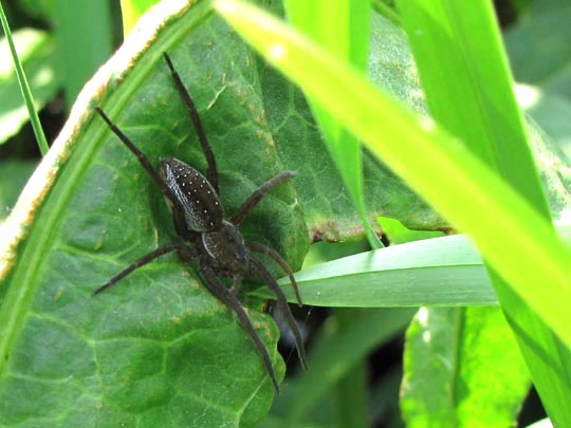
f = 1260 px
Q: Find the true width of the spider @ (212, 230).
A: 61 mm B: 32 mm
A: B
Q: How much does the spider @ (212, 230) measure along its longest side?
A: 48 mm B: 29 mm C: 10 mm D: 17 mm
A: A
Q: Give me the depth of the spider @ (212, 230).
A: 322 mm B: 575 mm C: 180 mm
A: C
